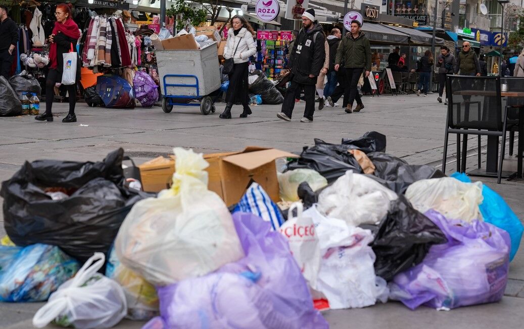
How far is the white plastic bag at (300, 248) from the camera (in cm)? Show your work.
Edge pixels: (297, 202), (313, 286)
True span: about 39.2 cm
Span in pixels = sqrt((313 - 297)^2 + (286 - 202)^2) = 86 px
Focal length: about 730 px
Depth = focal length * true span / span in pixels = 730 * 39.2 / 86 = 332.7 cm
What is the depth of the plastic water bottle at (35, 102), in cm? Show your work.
Edge pixels: (34, 92), (35, 115)
True span: about 38.1 cm
Span in pixels = sqrt((35 - 34)^2 + (115 - 92)^2) = 23 px
Depth = focal length * true span / span in pixels = 730 * 38.1 / 23 = 1209.3 cm
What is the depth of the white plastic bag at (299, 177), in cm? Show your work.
Edge pixels: (279, 191), (326, 179)
True span: about 30.9 cm
Span in pixels = sqrt((326 - 279)^2 + (191 - 179)^2) = 49 px
Depth = focal length * true span / span in pixels = 730 * 30.9 / 49 = 460.3 cm
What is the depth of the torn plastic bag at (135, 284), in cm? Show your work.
Edge pixels: (113, 247), (149, 319)
True span: about 35.9 cm
Span in pixels = sqrt((149 - 113)^2 + (319 - 247)^2) = 80 px
Depth = focal length * true span / span in pixels = 730 * 35.9 / 80 = 327.6 cm
